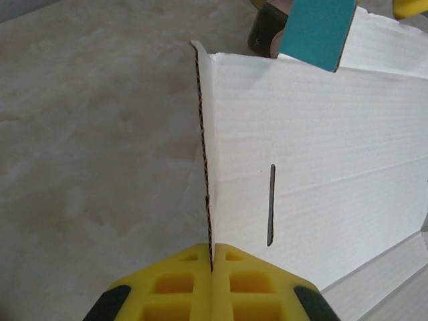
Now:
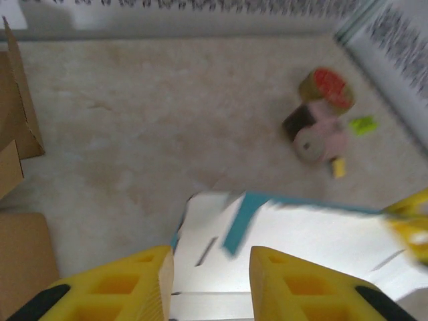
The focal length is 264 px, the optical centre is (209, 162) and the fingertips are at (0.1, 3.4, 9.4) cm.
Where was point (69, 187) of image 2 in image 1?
[0, 246]
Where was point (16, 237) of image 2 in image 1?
out of view
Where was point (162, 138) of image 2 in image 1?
[104, 125]
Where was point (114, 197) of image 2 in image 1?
[69, 230]
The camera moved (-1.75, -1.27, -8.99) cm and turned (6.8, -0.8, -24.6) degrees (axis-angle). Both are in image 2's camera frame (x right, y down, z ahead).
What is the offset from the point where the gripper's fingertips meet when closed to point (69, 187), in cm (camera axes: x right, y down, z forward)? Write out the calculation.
Match in image 1: (0, 246)
Lens distortion: small
Corrected for the turn = (0, 246) rotated by (-6.8, 0.8, 24.6) degrees = (-22, 183)
Parallax in x = -22 - 69 = -91 px
Pixels from centre = -22 - 209 = -231 px
Depth = (focal length × move right - pixels from centre × move ahead) / parallax = (264 × (-1.75) - (-231) × (-8.99)) / (-91) = (-462 - 2076.69) / (-91) = -2538.69 / (-91) = 27.9 cm
Right of the camera = (x - centre x) × depth / focal length = (69 - 209) × 27.9 / 264 = -14.8 cm
Down from the camera = (y - centre y) × depth / focal length = (187 - 162) × 27.9 / 264 = 2.6 cm
From the fingertips = (right, down, depth) - fingertips = (-14.8, 2.6, 27.9) - (0.1, 3.4, 9.4) = (-14.9, -0.8, 18.5) cm
Between the fingers? no
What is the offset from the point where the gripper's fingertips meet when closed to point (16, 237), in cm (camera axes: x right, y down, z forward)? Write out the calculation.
Match in image 1: out of view, so can't triangulate
Estimated depth ≈ 23.0 cm
Right of the camera ≈ -17.1 cm
Down from the camera ≈ 6.6 cm
From the fingertips = (right, down, depth) - fingertips = (-17.1, 6.6, 23.0) - (0.1, 3.4, 9.4) = (-17.2, 3.2, 13.6) cm
Between the fingers? no
